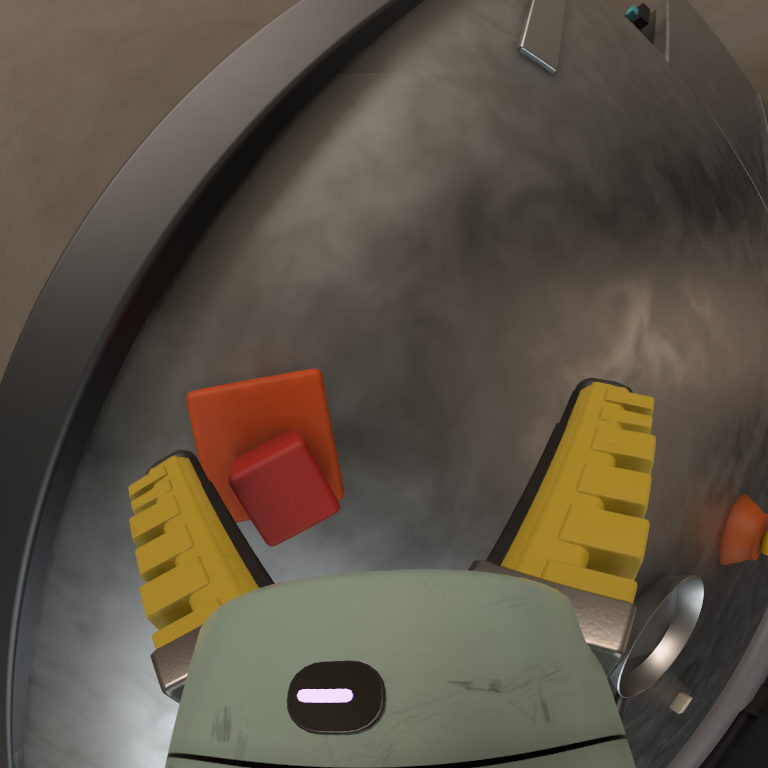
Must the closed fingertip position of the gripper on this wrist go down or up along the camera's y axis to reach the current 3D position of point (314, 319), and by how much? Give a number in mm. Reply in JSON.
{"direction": "up", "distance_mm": 58}

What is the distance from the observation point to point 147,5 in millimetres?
813

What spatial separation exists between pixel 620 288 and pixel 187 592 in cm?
35.1

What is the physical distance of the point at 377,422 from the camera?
22.7cm

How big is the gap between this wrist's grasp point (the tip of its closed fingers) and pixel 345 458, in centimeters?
11.0

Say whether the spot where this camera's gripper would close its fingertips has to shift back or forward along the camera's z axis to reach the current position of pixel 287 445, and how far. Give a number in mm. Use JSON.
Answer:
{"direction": "forward", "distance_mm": 19}

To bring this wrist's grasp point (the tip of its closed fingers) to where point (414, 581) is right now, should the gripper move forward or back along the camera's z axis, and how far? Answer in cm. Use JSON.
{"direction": "back", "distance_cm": 7.5}

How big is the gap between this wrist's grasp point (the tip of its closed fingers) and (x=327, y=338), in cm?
11.6

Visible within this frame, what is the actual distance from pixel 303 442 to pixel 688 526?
0.46m

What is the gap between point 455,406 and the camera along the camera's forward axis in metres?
0.24

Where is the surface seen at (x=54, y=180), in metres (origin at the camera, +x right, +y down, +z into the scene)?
(-1.008, -0.623, 0.799)

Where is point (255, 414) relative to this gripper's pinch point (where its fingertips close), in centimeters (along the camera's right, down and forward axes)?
(-5.4, -1.0, 4.2)

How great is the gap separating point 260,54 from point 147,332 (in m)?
0.17

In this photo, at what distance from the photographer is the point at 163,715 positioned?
183mm

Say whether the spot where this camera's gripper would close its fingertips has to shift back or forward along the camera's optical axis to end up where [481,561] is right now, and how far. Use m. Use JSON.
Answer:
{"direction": "back", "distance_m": 0.059}

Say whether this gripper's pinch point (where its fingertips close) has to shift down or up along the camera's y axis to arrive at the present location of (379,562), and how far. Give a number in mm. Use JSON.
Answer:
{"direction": "down", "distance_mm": 88}

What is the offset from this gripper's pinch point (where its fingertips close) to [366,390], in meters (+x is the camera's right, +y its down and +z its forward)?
(-0.010, -0.019, 0.108)

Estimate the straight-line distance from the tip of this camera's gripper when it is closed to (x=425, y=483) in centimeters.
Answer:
12.9

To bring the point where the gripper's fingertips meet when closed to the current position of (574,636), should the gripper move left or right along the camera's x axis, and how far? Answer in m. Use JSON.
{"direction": "right", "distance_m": 0.024}

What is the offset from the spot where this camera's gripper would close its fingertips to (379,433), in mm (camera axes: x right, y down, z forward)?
(-3, 6, 111)
